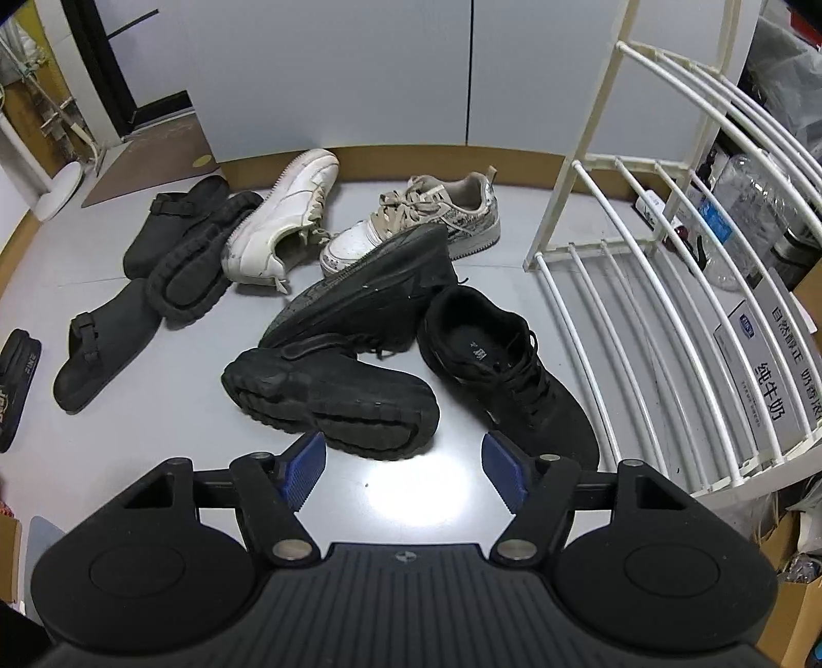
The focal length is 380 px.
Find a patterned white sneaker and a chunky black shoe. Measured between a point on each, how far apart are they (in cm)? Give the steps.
Patterned white sneaker: at (463, 205), depth ~ 57.8 cm
Chunky black shoe: at (478, 346), depth ~ 47.3 cm
Difference in the image plane ~ 22.6 cm
Depth difference = 57.8 - 47.3 = 10.5 cm
Total distance = sqrt(difference in the image plane**2 + depth difference**2) = sqrt(22.6**2 + 10.5**2) = 24.9 cm
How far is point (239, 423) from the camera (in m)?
0.490
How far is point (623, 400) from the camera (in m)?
0.480
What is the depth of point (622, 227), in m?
0.349
